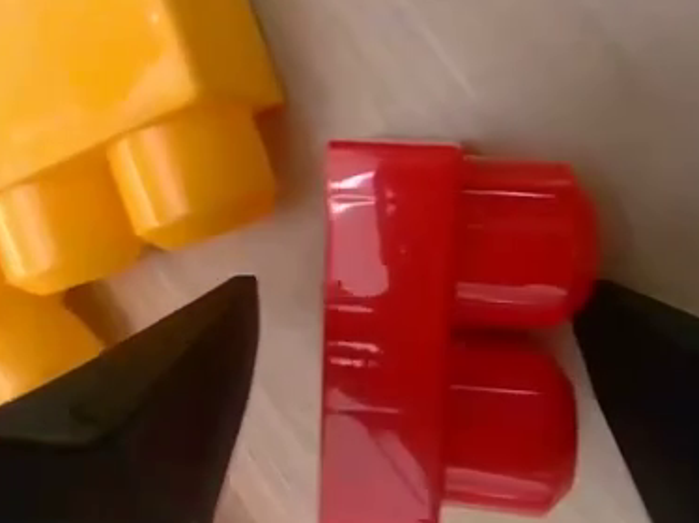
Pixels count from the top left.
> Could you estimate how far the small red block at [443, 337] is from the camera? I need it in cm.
Maybe 8.7 cm.
